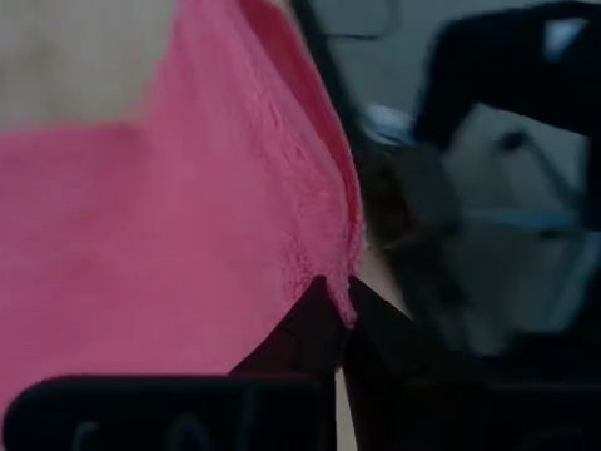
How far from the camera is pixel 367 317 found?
8.0 cm

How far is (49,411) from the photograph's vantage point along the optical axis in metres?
0.04

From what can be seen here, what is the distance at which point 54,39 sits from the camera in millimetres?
259

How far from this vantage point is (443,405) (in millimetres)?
44

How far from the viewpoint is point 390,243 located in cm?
23.5

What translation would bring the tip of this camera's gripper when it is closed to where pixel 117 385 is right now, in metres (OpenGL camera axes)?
(-0.027, 0.006, 0.074)

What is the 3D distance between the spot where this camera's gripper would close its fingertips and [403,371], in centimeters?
5.0

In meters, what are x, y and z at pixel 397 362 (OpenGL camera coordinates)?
(0.015, -0.021, -0.062)

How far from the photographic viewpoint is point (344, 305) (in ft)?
0.29

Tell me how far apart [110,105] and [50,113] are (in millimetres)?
34

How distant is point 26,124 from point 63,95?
2.7 centimetres

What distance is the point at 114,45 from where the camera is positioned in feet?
0.87

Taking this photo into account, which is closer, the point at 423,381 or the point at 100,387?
the point at 100,387

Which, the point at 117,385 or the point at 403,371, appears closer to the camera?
the point at 117,385

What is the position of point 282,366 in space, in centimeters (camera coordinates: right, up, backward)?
(-0.3, -2.1, -6.1)

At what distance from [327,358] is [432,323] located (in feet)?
0.62

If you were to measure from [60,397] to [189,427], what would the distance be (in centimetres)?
1.2

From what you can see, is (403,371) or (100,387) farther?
(403,371)

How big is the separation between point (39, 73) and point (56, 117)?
3.4 cm

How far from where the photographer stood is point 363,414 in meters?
0.08

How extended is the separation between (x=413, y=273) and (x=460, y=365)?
7.14 inches

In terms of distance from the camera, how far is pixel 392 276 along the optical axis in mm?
240

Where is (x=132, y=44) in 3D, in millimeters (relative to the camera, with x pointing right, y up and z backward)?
(-111, 119, -267)
